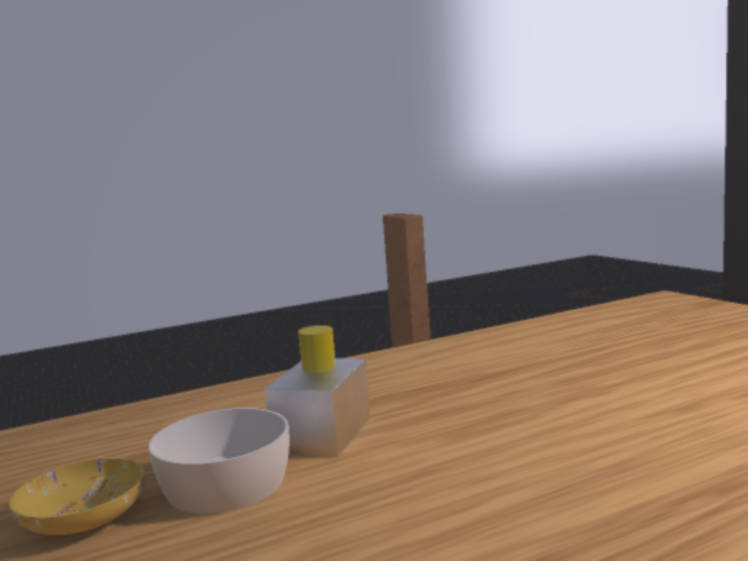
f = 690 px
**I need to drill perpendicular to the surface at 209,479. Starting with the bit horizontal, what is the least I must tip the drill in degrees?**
6 degrees

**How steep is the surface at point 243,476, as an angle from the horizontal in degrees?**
83 degrees

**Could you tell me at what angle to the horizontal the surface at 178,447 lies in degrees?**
80 degrees

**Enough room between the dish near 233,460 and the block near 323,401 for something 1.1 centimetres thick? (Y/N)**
N

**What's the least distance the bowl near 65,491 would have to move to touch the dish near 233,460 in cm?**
0.6 centimetres

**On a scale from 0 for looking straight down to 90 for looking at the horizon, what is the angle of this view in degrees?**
80 degrees

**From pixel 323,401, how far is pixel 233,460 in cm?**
10.0 centimetres

